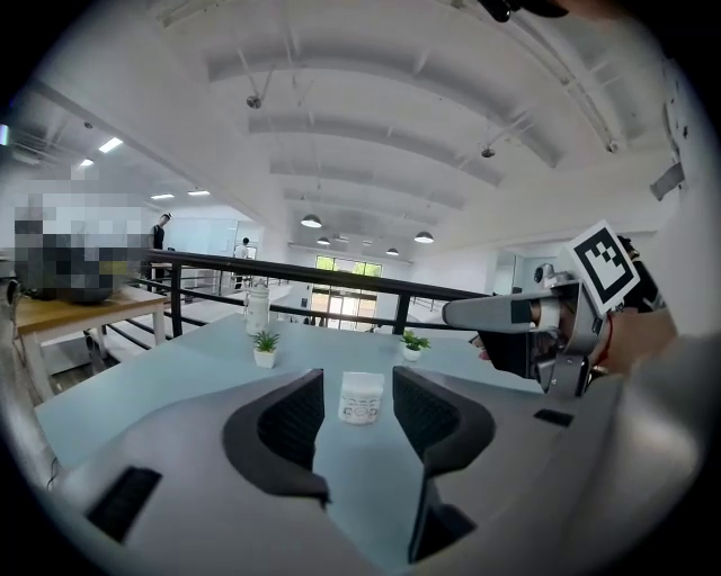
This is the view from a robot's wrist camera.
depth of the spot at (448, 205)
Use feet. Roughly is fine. 15 feet
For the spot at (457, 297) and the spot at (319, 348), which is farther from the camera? The spot at (457, 297)
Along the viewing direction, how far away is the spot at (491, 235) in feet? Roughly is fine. 12 feet
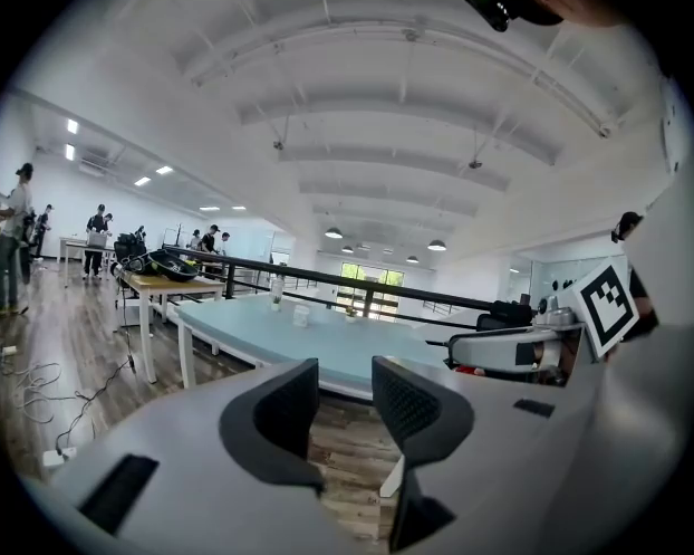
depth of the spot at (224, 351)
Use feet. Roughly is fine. 5 feet
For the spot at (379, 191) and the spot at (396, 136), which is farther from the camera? The spot at (379, 191)
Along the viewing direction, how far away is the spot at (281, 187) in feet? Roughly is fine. 14 feet
